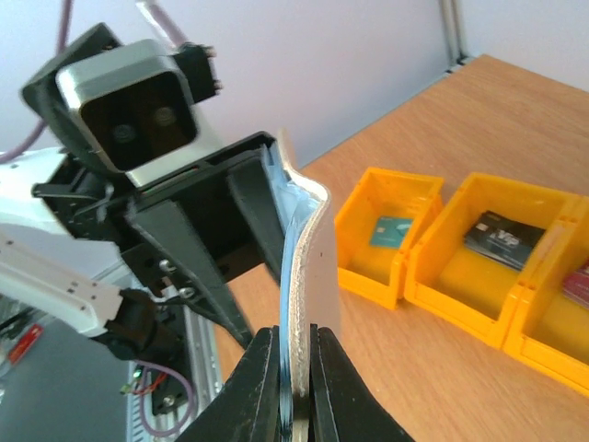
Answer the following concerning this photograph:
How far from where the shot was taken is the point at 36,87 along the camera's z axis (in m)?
0.206

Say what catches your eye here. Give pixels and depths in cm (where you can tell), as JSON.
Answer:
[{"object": "dark card", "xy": [503, 238], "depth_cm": 45.0}, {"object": "yellow bins", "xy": [460, 295]}, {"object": "teal card", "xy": [394, 230], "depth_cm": 54.9}, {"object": "red card", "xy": [577, 282], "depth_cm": 38.4}, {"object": "table", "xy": [442, 119], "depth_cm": 65.7}]

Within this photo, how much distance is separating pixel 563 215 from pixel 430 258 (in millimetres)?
143

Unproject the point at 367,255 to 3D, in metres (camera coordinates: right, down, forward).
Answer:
(0.114, 0.056, 0.544)

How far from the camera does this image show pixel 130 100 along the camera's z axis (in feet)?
0.448

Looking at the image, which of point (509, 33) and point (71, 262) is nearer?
point (509, 33)

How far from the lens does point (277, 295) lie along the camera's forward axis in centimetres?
58.0

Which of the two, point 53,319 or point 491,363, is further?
point 53,319

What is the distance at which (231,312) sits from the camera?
13.6 centimetres

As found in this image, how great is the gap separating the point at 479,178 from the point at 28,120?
69.8cm

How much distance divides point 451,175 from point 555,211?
0.185 metres

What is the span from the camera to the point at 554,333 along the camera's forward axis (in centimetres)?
37.7

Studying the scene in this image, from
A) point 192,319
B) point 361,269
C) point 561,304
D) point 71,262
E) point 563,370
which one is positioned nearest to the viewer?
point 563,370

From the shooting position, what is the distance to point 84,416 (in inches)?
23.68

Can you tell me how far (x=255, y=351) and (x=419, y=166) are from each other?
1.947ft

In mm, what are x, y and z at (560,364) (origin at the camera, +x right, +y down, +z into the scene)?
(247, 134, 329)

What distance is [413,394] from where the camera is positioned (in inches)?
15.96

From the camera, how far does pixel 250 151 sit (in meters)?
0.196
